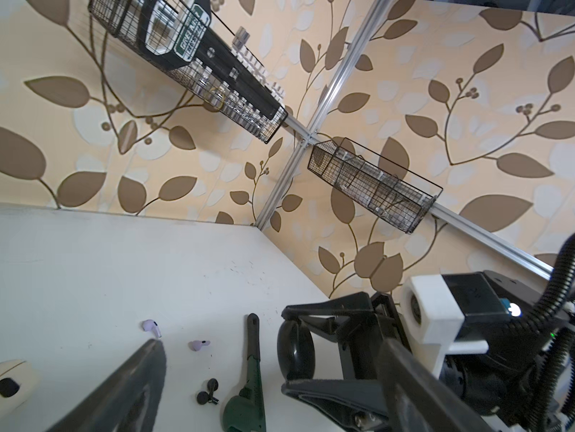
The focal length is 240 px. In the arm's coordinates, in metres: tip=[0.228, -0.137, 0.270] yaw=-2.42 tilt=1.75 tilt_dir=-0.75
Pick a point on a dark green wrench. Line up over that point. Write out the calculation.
Dark green wrench: pixel (254, 355)
Going straight down, the gripper lands: below the picture
Gap right in the picture: about 0.100 m
Gap up in the picture: about 0.272 m
Picture right, in the arm's axes = (cos(yaw), sin(yaw)) = (cos(-2.42), sin(-2.42)) = (-0.751, -0.661)
Picture up, in the arm's axes = (-sin(yaw), cos(yaw)) = (0.661, -0.751)
Move = gap right * picture right + gap up * picture up = 0.100 * (-0.751, -0.661) + 0.272 * (0.661, -0.751) = (0.105, -0.270) m
Goal = tip + move = (0.228, -0.137) + (0.105, -0.270) = (0.333, -0.407) m
Length of the move = sqrt(0.105^2 + (-0.270)^2) = 0.290 m
Lined up before the move (within 0.02 m)? 0.290 >= 0.02, so no
